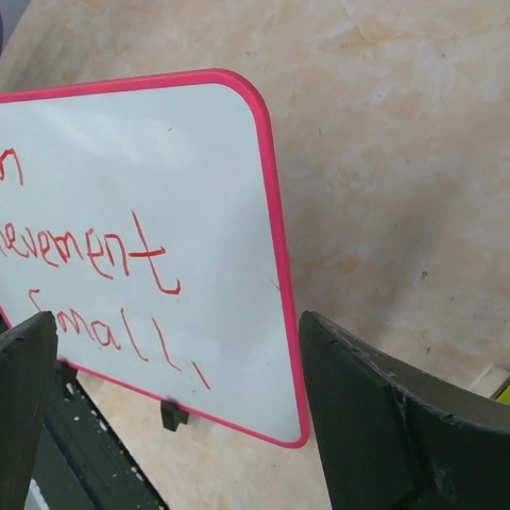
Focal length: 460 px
| finger-to-board seen at (105, 181) gap (m) | 0.165 |
